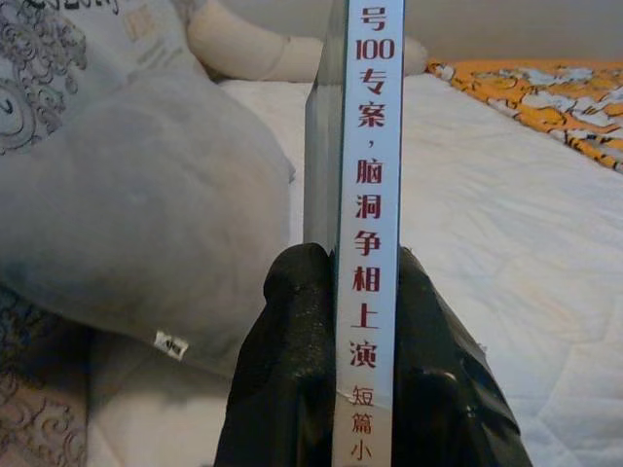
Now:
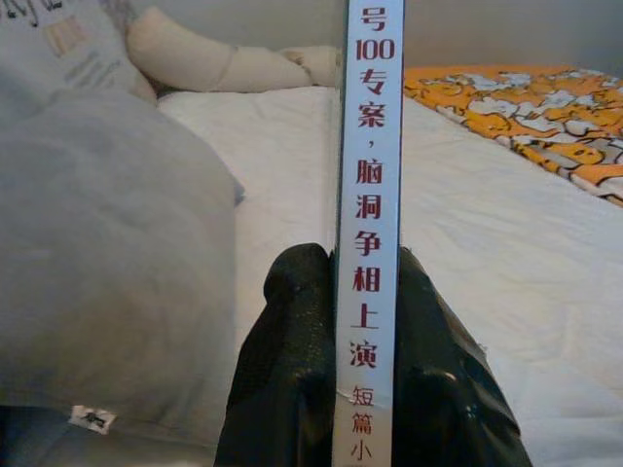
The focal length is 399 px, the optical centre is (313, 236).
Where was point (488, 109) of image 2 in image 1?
[542, 103]
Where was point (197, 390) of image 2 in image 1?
hidden
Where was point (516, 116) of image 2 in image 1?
[573, 110]
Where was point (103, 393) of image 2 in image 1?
[182, 323]
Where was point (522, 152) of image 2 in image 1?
[577, 146]
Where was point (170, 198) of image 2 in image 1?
[237, 166]
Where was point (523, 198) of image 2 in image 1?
[574, 192]
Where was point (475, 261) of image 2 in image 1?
[520, 247]
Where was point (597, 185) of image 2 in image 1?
out of view
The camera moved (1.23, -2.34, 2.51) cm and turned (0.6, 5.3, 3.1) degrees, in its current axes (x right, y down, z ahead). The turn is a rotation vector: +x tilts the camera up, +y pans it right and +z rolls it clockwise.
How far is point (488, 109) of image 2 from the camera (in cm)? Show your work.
Match in image 1: (542, 103)
Lens distortion: small
Without the rotation = (542, 103) rotated by (-0.6, -5.3, -3.1) degrees = (488, 103)
Parallax in y = 103 - 109 = -6 px, too small to triangulate
Depth by eye ≈ 99.5 cm
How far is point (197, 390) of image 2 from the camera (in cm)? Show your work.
Match in image 1: hidden, so can't triangulate
Depth by eye ≈ 25.8 cm
